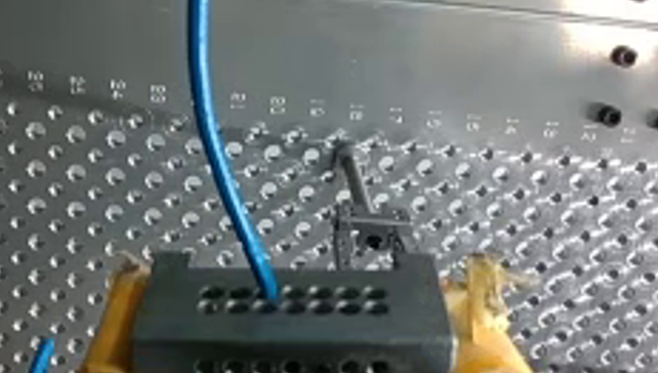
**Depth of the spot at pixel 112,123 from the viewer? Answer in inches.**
~17 inches.

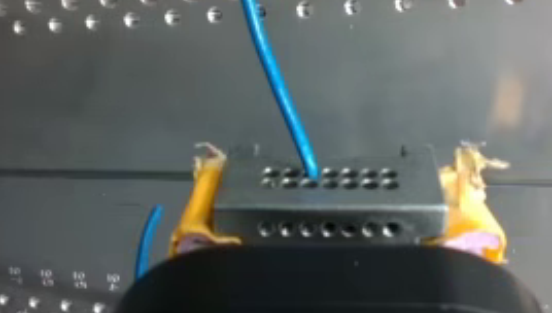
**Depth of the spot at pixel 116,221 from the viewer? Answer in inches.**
~12 inches.

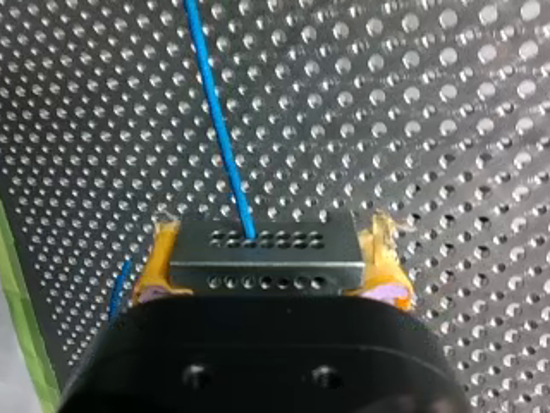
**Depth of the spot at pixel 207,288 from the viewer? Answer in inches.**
~5 inches.

